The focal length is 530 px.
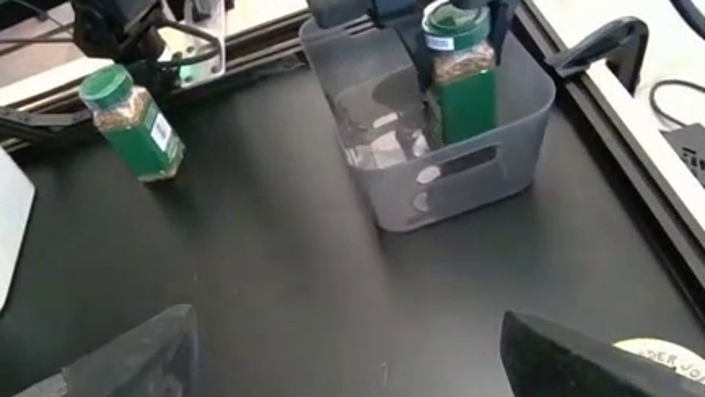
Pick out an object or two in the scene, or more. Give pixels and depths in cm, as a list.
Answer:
- grey bin (455, 152): 35.2 cm

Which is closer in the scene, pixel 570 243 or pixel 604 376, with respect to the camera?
pixel 604 376

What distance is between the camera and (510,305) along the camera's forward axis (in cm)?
34.9

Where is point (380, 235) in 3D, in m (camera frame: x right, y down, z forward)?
(0.020, 0.029, 0.406)

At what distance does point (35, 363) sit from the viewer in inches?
15.68

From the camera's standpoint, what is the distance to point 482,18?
0.348 meters

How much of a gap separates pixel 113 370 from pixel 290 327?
30.8cm

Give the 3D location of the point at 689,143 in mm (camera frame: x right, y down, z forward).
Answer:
(431, -68, 726)

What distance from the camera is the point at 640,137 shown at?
1.261 feet

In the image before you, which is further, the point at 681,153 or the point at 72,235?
the point at 681,153

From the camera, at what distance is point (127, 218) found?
1.574ft

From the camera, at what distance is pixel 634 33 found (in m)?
0.437

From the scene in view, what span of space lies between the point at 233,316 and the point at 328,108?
223mm

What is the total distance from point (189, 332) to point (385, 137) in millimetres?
382

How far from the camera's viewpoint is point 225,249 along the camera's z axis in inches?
16.92

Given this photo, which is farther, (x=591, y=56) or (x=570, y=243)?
(x=591, y=56)

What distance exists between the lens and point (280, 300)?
387mm

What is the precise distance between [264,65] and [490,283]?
332 millimetres
